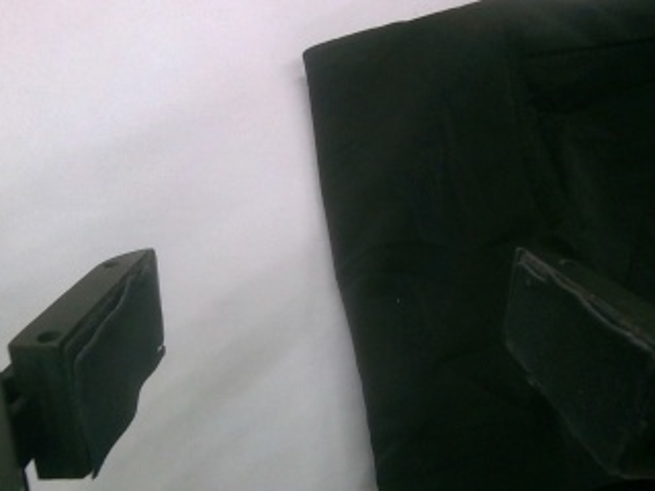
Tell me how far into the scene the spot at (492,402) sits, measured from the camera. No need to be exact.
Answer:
about 15 cm
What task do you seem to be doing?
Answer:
I may be about to handle or fold some fabric, though the photo alone doesn't make the task certain.
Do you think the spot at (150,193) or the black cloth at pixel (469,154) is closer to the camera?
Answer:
the spot at (150,193)
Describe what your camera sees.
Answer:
A piece of dark, slightly wrinkled fabric lies on a white surface, with two dark gripper fingers at the left and right of the view.
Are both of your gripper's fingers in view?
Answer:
Yes, one finger is on the left and the other is on the right.
